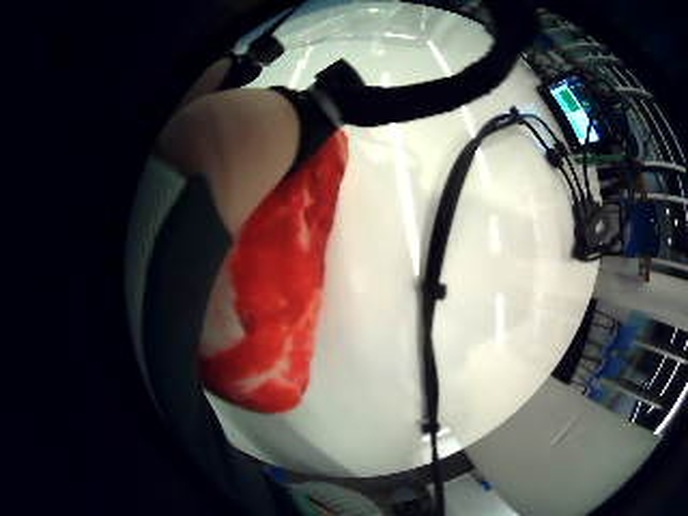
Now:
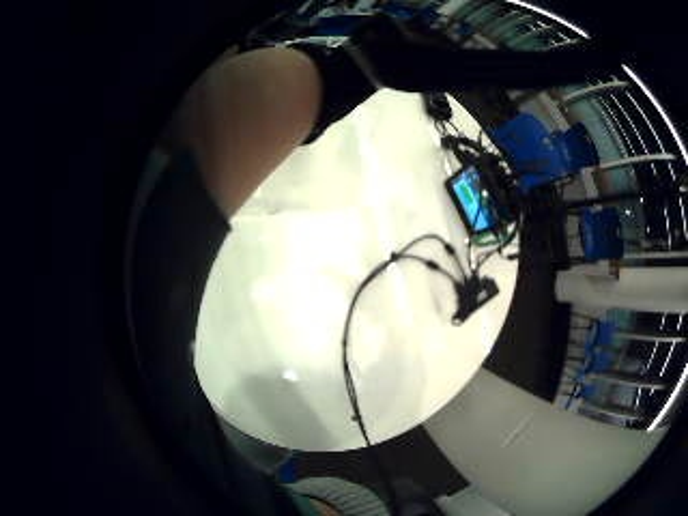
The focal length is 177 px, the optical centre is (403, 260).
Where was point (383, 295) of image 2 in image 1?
[505, 174]
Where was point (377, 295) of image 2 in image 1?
[496, 169]
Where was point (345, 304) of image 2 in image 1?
[436, 164]
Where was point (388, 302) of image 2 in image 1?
[512, 188]
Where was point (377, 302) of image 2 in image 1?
[496, 181]
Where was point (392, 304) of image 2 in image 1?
[517, 195]
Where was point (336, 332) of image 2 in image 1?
[406, 230]
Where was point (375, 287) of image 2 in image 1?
[491, 153]
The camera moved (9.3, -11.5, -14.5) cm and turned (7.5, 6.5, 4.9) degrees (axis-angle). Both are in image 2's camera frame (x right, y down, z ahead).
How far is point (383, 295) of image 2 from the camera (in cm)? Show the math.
Same point in image 1: (505, 174)
Lens distortion: too large to triangulate
Depth ≈ 27.5 cm
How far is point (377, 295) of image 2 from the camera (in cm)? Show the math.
Same point in image 1: (496, 169)
Lens distortion: too large to triangulate
Depth ≈ 27.2 cm
